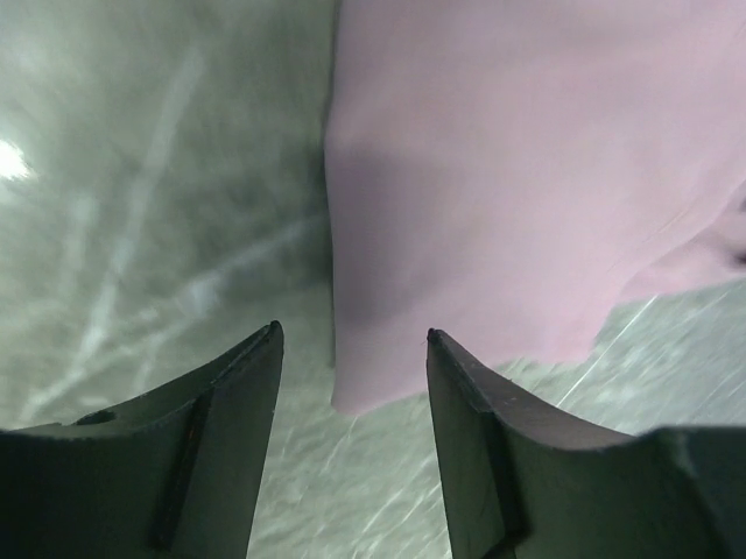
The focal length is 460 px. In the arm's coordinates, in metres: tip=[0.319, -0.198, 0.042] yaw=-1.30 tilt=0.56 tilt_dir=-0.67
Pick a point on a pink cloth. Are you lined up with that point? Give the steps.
Pink cloth: at (537, 156)
Going straight down, the gripper lands at: (317, 287)
Offset right in the picture ≈ 0.094 m
Offset up in the picture ≈ 0.040 m
Picture right, in the arm's axes = (cos(yaw), sin(yaw)) = (cos(-1.30), sin(-1.30)) = (0.267, -0.964)
Picture up, in the arm's axes = (-sin(yaw), cos(yaw)) = (0.964, 0.267)
Move = offset right * picture right + offset up * picture up = 0.094 * (0.267, -0.964) + 0.040 * (0.964, 0.267) = (0.064, -0.080) m
Goal = tip + move = (0.319, -0.198) + (0.064, -0.080) = (0.383, -0.278) m
Distance to move = sqrt(0.064^2 + (-0.080)^2) = 0.102 m
Lined up (within 0.02 m)? 0.102 >= 0.02, so no
